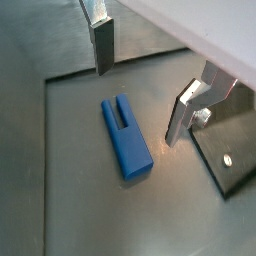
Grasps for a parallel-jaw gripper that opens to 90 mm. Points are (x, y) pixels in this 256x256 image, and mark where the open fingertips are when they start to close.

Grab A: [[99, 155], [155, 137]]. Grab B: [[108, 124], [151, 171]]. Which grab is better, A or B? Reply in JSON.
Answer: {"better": "A", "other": "finger_hits_object"}

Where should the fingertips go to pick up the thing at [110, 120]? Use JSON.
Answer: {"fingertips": [[103, 143], [143, 127]]}

